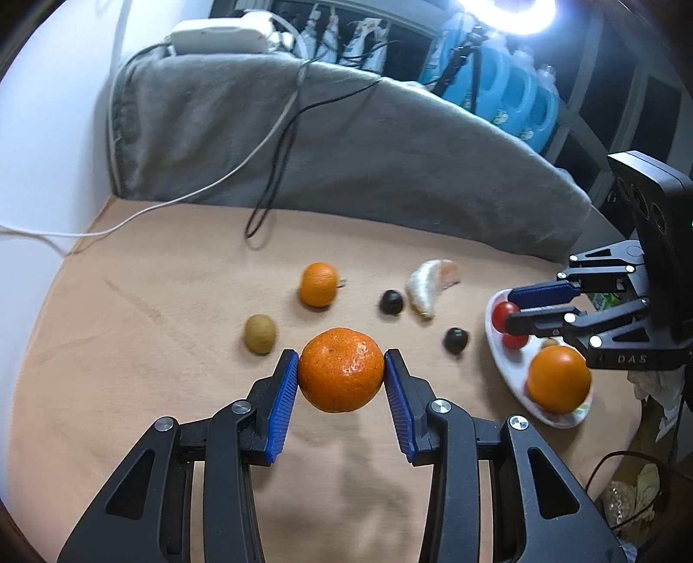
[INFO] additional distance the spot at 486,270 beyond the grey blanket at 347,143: 7.7 cm.
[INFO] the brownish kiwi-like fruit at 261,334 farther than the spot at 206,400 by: 3.1 cm.
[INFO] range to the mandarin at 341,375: 10.3 cm.
